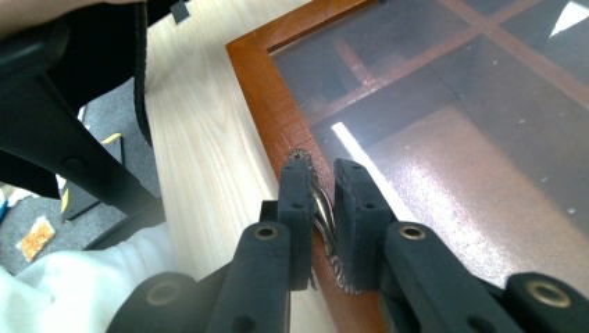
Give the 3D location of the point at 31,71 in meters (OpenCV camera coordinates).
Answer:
(-0.228, -0.082, 0.260)

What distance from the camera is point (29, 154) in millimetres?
344

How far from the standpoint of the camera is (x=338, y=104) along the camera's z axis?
207 mm

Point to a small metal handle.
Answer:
(320,204)

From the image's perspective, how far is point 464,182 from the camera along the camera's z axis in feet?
0.534

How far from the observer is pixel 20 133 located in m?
0.316

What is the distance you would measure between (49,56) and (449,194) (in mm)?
331

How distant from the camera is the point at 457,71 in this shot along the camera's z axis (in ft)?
0.650

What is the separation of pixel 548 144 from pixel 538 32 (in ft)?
0.275

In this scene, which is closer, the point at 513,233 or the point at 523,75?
the point at 513,233

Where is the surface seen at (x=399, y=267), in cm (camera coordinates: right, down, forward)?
(2.3, 2.2, 6.5)

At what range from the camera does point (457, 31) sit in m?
0.211

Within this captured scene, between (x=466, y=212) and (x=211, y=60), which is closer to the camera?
(x=466, y=212)

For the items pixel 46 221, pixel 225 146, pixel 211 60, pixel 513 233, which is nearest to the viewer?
pixel 513 233

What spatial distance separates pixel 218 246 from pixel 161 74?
0.221m

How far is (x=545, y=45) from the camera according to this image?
189 mm

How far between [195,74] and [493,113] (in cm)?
26.7

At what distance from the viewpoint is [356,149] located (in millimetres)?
185
